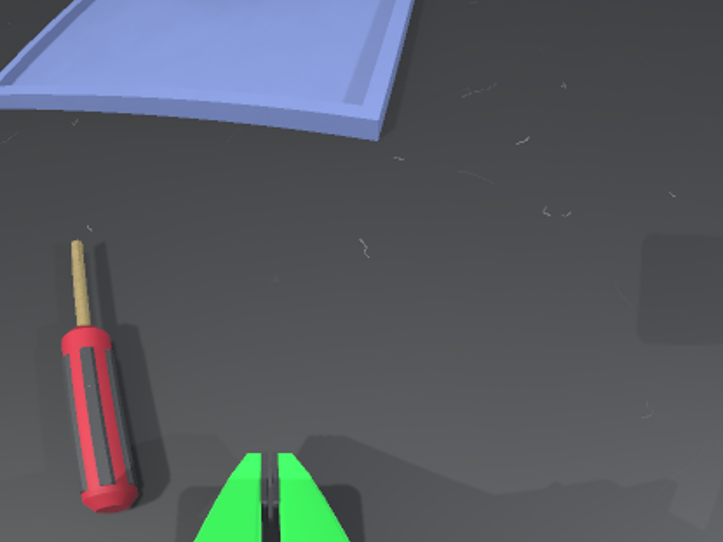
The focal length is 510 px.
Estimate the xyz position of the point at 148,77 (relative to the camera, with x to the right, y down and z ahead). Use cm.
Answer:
(-10.0, -9.5, 21.8)

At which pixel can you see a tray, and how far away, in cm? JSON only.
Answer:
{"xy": [241, 28], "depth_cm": 24.0}

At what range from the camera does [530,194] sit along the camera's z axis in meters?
0.182

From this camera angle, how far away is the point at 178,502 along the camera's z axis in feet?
0.396

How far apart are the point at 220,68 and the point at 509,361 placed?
180mm

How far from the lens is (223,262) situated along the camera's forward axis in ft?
0.536

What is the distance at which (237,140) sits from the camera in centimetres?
19.6

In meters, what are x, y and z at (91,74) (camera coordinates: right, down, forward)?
(-0.137, -0.105, 0.223)

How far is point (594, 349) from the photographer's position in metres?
0.149

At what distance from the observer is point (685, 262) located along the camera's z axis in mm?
167

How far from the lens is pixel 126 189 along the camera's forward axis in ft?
0.596

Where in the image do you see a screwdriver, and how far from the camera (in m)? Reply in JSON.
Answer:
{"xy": [96, 408], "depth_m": 0.118}

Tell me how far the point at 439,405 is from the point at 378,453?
0.022 meters

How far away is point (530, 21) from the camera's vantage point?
0.253 m
